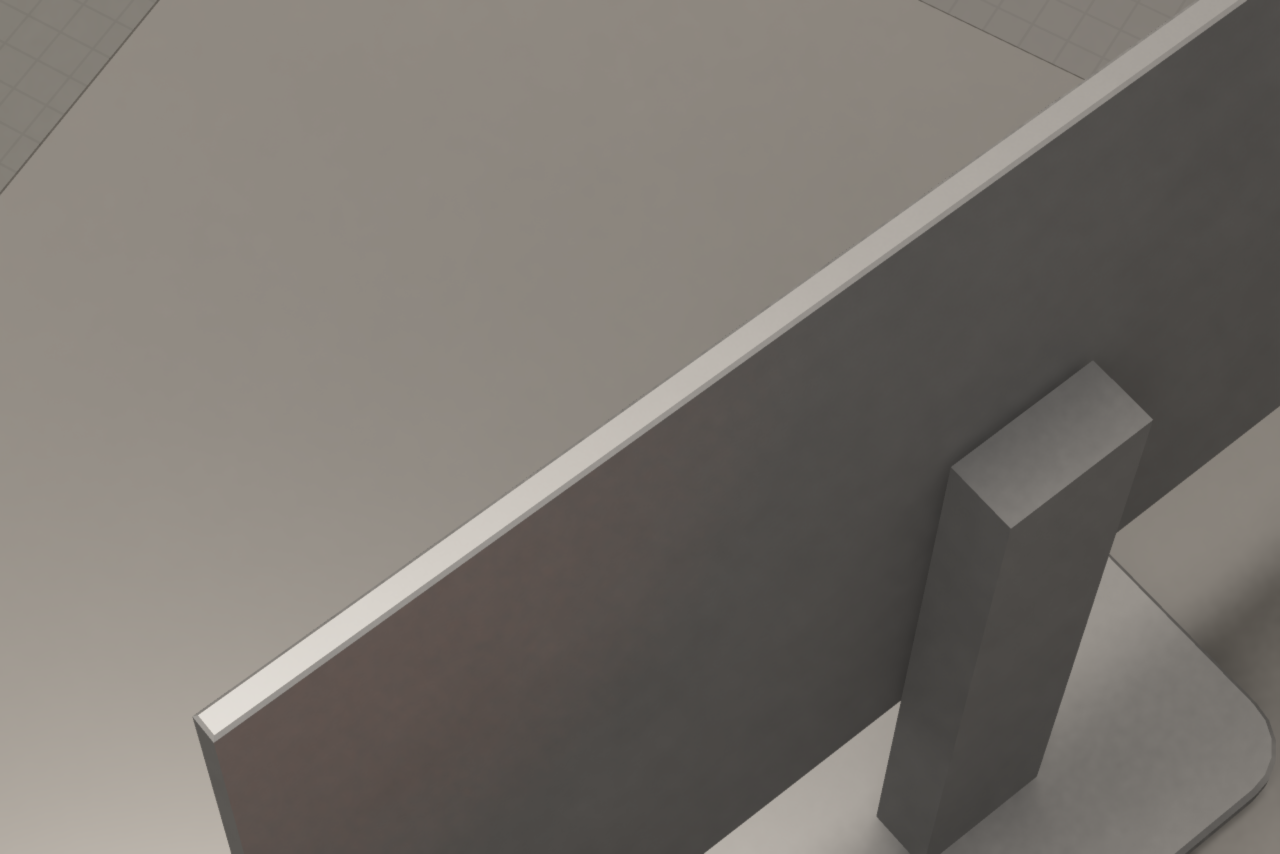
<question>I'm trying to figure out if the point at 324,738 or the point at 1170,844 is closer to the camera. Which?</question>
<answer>The point at 324,738.</answer>
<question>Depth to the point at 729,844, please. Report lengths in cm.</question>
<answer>Approx. 113.0 cm.</answer>
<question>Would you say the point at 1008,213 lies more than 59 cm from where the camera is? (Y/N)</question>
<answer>Y.</answer>
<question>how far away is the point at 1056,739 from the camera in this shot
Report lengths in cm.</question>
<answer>Approx. 115.0 cm.</answer>
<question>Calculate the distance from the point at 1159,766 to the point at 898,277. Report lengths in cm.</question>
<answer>Approx. 43.0 cm.</answer>
